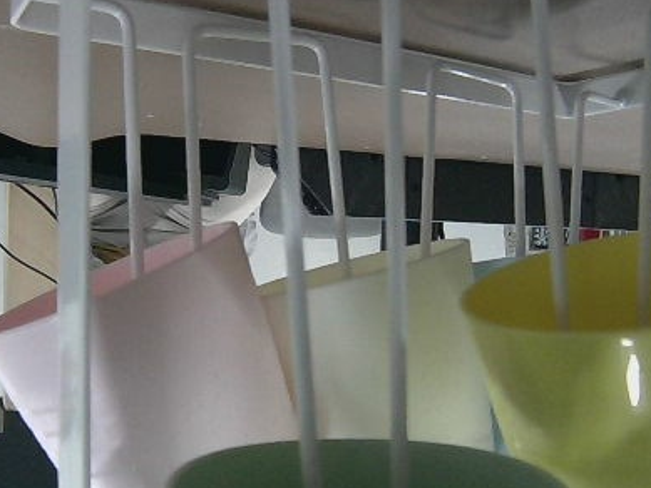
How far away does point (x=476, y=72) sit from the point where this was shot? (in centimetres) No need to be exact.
27 cm

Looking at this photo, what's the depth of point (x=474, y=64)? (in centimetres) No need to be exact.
30 cm

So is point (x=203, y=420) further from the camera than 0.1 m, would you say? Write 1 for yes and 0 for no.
1

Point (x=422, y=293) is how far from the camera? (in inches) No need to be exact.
9 in

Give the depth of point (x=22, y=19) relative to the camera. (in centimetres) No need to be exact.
21 cm

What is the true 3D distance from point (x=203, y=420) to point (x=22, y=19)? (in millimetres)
119 mm

